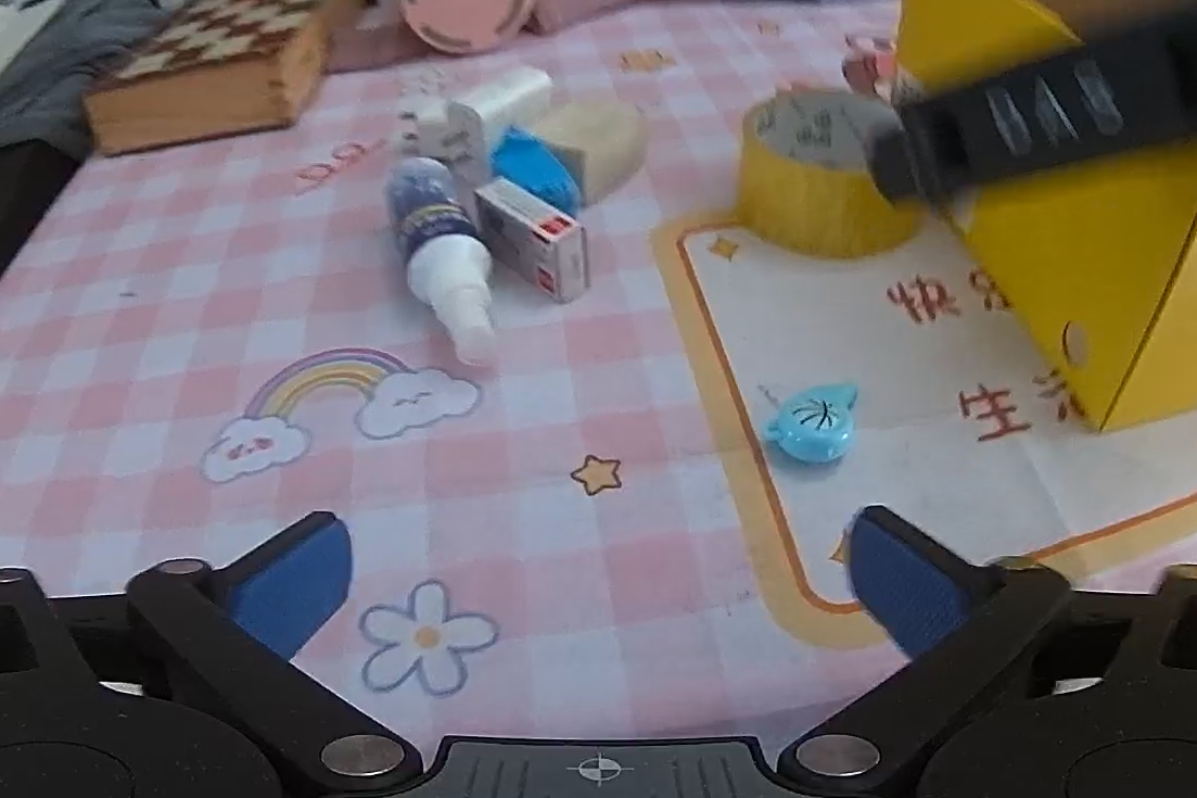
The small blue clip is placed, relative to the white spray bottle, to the right in this shot.
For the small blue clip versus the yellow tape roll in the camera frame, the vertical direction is down.
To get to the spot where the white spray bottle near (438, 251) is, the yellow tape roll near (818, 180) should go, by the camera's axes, 15.1 cm left, 3.1 cm down and 1.5 cm back.
